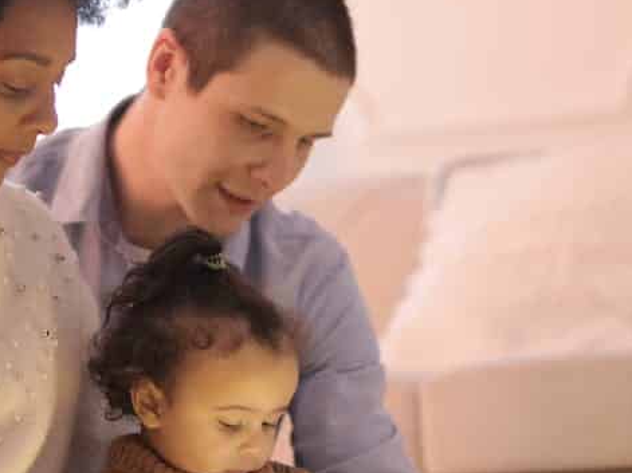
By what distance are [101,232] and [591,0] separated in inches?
87.4

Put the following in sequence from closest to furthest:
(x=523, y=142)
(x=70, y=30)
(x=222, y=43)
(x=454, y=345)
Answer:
1. (x=70, y=30)
2. (x=222, y=43)
3. (x=454, y=345)
4. (x=523, y=142)

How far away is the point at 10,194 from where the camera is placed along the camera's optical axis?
1423mm

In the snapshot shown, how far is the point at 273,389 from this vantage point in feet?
4.54

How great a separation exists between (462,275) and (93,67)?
1.32 metres

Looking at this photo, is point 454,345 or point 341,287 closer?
point 341,287

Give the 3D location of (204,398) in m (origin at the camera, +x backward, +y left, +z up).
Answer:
(-1.37, 0.08, -0.12)

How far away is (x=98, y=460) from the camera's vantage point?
4.70 feet

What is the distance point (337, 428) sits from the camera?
165 cm

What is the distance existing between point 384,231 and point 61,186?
143 cm

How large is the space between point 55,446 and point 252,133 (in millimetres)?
356

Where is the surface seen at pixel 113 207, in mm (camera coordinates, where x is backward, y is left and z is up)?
(-1735, 189, 27)

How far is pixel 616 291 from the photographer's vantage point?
2.79 m

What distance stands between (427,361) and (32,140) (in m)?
1.55

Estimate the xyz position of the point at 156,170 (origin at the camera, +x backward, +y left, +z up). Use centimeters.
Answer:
(-169, 14, 6)

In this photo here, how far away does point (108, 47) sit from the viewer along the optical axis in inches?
154

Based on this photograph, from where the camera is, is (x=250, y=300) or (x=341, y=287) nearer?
(x=250, y=300)

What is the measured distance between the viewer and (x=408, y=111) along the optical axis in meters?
3.84

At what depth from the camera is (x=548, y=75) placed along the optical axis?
3.76 meters

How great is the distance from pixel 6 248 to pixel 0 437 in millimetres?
152

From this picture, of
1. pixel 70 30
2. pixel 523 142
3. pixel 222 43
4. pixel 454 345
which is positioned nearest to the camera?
pixel 70 30

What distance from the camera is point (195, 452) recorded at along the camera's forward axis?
1375mm

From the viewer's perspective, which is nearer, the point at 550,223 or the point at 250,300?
the point at 250,300
